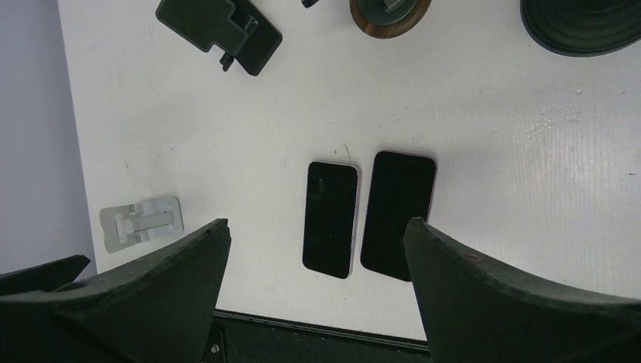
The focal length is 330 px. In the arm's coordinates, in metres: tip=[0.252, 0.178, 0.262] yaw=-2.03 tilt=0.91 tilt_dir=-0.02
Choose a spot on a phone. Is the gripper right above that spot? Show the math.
Phone: pixel (404, 174)
Going straight down, the gripper lands at: (423, 184)
Offset right in the picture ≈ -0.022 m
Offset up in the picture ≈ 0.010 m
Picture right, in the arm's axes = (cos(yaw), sin(yaw)) = (cos(-2.03), sin(-2.03)) = (-0.443, -0.896)
Picture up, in the arm's axes = (-sin(yaw), cos(yaw)) = (0.896, -0.443)
Move = offset right · picture right + offset up · picture up = -0.022 · (-0.443, -0.896) + 0.010 · (0.896, -0.443) = (0.019, 0.015) m
Goal = tip + move = (0.252, 0.178) + (0.019, 0.015) = (0.271, 0.193) m
Length of the move = √(0.019² + 0.015²) = 0.024 m
Lined up (within 0.02 m)? 0.024 ≥ 0.02, so no
